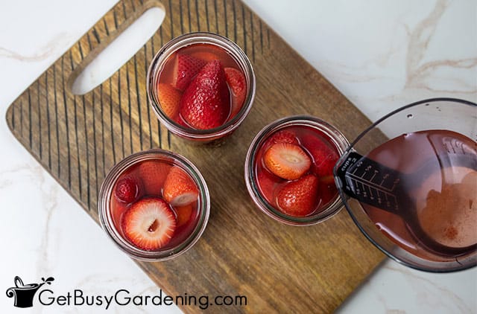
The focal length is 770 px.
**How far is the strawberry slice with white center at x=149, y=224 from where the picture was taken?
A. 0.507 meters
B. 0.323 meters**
A

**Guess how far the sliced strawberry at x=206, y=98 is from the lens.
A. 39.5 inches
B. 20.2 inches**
B

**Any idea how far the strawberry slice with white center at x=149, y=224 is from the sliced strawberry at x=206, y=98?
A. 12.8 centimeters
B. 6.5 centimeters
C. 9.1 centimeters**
C

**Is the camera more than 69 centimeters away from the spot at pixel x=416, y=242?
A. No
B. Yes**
A

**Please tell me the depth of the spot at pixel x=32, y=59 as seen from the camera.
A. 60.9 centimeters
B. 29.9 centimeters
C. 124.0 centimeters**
A

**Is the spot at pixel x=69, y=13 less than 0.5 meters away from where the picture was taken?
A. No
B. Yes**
A

